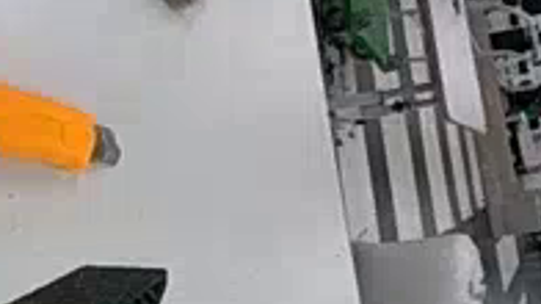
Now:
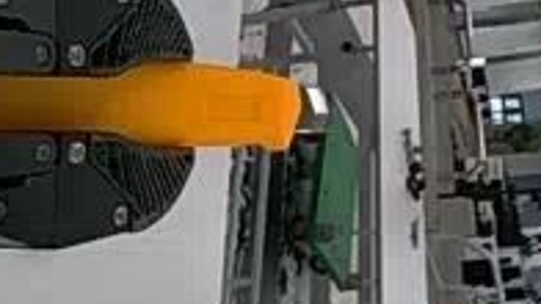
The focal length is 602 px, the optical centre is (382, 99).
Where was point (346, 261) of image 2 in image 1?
[384, 43]
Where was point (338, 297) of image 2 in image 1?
[382, 78]
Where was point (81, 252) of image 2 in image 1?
[206, 15]
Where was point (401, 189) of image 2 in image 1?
out of view
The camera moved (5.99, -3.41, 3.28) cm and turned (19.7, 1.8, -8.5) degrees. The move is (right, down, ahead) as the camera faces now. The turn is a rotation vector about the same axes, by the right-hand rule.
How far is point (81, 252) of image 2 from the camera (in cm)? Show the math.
Same point in image 1: (206, 15)
Lens distortion: small
With the camera's turn undone = (206, 15) rotated by (-19.7, -1.8, 8.5) degrees = (183, 196)
Parallax in x = 183 − 81 = 102 px
Pixels from centre = 183 − 382 = -199 px
Depth = (focal length × move right − pixels from centre × move ahead) / parallax = (602 × 5.99 − (-199) × 3.28) / 102 = (3605.98 − (-652.72)) / 102 = 4258.7 / 102 = 41.8 cm
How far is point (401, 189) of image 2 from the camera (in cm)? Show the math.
Same point in image 1: out of view, so can't triangulate
Depth by eye ≈ 163.7 cm
